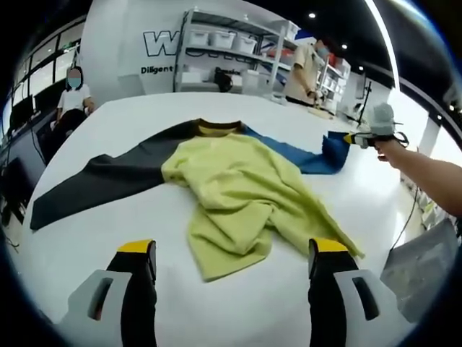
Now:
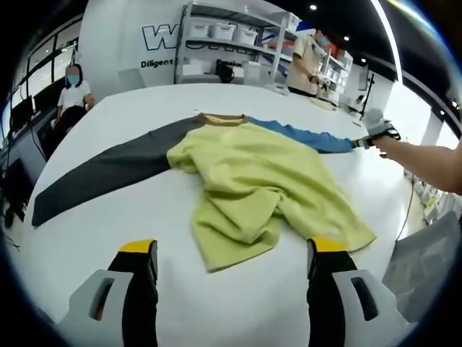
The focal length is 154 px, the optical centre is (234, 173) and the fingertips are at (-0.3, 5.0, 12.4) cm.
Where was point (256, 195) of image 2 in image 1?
[248, 208]
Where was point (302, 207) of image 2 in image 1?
[293, 219]
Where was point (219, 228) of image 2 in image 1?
[213, 240]
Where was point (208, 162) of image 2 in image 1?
[201, 177]
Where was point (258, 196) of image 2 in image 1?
[250, 209]
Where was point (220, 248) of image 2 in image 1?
[215, 259]
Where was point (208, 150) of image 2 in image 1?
[200, 165]
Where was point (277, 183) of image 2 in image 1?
[268, 196]
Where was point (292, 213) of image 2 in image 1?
[283, 225]
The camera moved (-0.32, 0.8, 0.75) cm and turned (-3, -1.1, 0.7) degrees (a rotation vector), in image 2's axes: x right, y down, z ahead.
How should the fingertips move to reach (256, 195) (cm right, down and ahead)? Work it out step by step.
In image 1: (248, 208)
Lens distortion: small
Corrected for the turn = (248, 208) rotated by (3, 1.1, -0.7) degrees = (251, 199)
Shift in x = 251 - 256 = -5 px, too small to triangulate
Estimated depth ≈ 18.7 cm
Right of the camera = (x - centre x) · depth / focal length = (256 - 234) · 18.7 / 154 = 2.7 cm
Down from the camera = (y - centre y) · depth / focal length = (195 - 173) · 18.7 / 154 = 2.7 cm
Offset = (right, down, depth) - fingertips = (2.7, 2.7, 18.7) - (-0.3, 5.0, 12.4) = (3.0, -2.3, 6.3) cm
If I closed now, would that point be between the fingertips? no
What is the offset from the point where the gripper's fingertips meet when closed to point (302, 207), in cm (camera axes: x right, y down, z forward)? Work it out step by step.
In image 1: (293, 219)
Lens distortion: small
Corrected for the turn = (293, 219) rotated by (3, 1.1, -0.7) degrees = (296, 210)
Shift in x = 296 - 302 = -6 px, too small to triangulate
Estimated depth ≈ 19.4 cm
Right of the camera ≈ 9.4 cm
Down from the camera ≈ 4.7 cm
Offset = (right, down, depth) - fingertips = (9.4, 4.7, 19.4) - (-0.3, 5.0, 12.4) = (9.7, -0.3, 7.0) cm
If I closed now, would that point be between the fingertips? no
